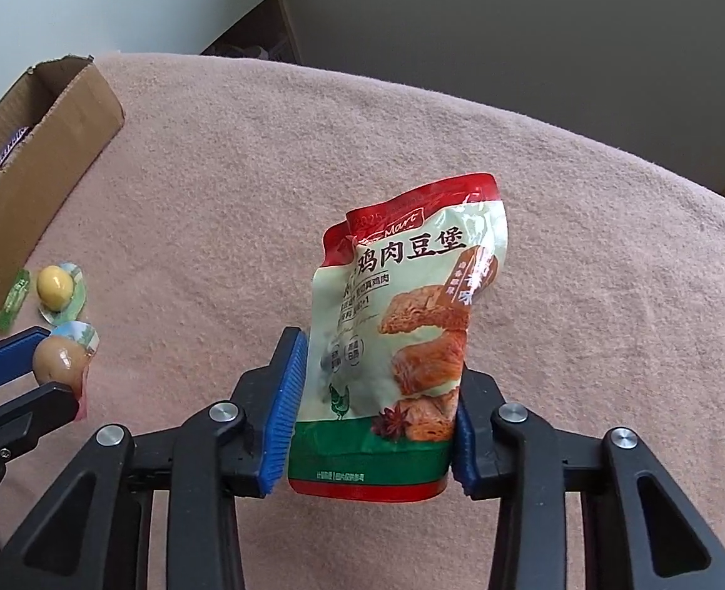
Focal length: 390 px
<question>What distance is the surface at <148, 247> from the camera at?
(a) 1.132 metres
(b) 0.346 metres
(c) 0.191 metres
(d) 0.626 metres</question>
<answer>c</answer>
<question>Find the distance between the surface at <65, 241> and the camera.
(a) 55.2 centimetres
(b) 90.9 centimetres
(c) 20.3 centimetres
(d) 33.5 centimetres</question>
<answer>c</answer>
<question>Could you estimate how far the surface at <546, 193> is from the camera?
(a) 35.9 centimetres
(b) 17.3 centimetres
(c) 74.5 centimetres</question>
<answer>b</answer>
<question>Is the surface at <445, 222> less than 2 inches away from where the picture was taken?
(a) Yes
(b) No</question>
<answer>b</answer>
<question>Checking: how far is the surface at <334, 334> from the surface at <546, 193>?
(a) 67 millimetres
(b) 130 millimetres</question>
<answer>b</answer>
